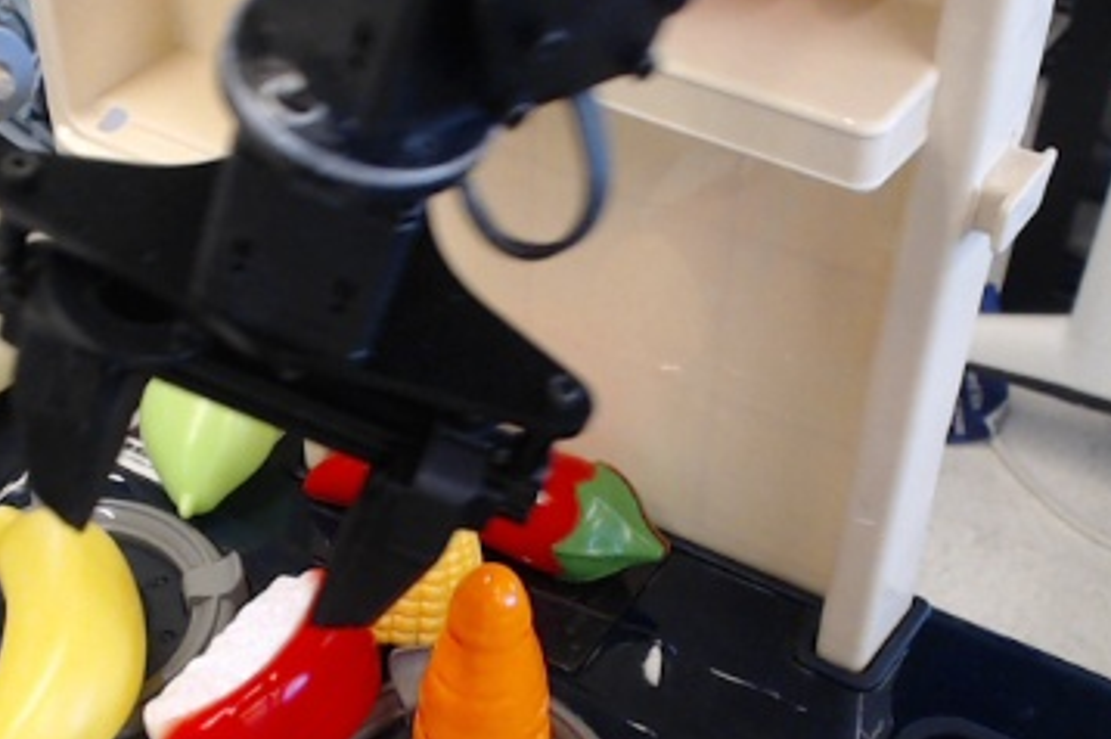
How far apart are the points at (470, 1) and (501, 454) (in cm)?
9.2
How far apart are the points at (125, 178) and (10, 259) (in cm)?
2.3
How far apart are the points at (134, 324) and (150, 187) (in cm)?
2.2
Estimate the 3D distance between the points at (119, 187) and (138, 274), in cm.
1.8
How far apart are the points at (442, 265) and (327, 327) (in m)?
0.032
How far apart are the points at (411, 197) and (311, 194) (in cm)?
1.8
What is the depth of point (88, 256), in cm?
28.9
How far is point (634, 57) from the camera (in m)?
0.259
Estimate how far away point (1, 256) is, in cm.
30.2
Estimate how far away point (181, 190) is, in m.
0.300
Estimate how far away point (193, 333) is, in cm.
30.8
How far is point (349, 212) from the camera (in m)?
0.266
